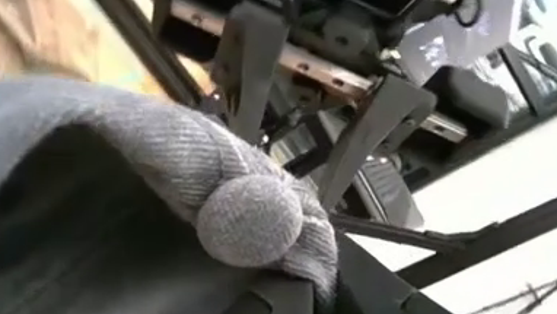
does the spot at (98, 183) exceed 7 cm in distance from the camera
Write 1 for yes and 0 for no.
1
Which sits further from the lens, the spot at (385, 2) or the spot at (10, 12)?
spot at (10, 12)
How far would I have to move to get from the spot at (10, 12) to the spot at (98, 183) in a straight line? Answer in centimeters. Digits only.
28.0
